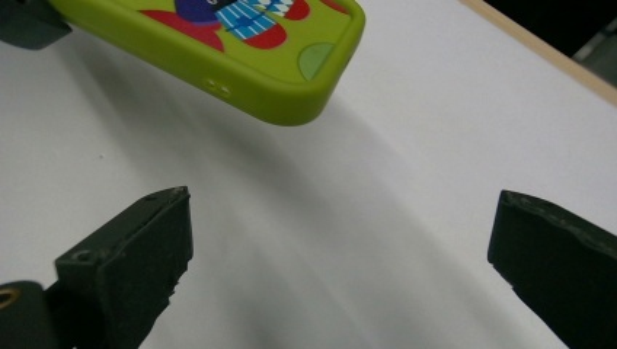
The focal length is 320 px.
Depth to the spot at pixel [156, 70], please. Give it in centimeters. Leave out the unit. 19.2
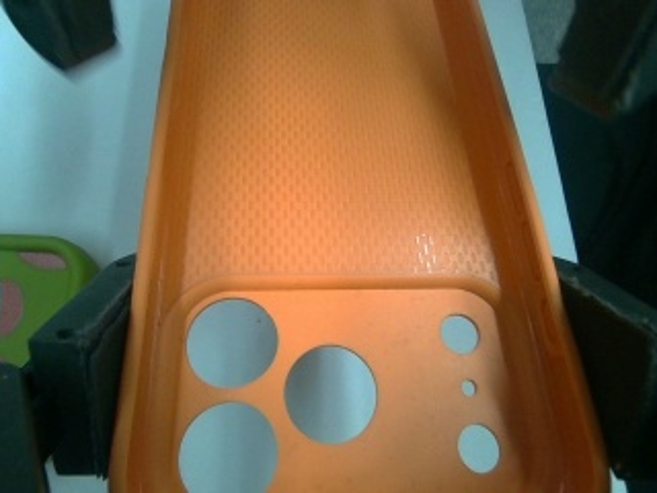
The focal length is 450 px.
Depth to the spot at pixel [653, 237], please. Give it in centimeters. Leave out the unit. 28.4
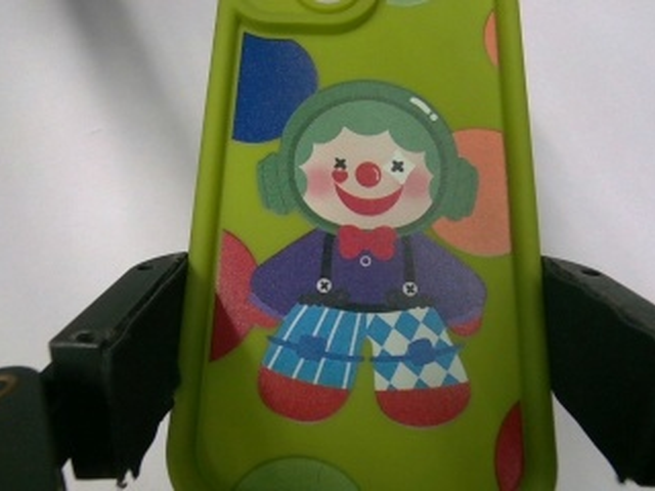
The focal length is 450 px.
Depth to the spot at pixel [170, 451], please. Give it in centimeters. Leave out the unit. 7.5
